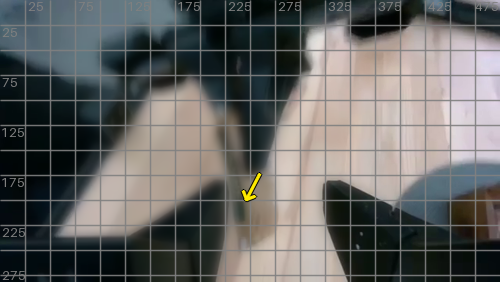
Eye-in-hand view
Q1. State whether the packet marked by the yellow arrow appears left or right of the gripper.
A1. Left.

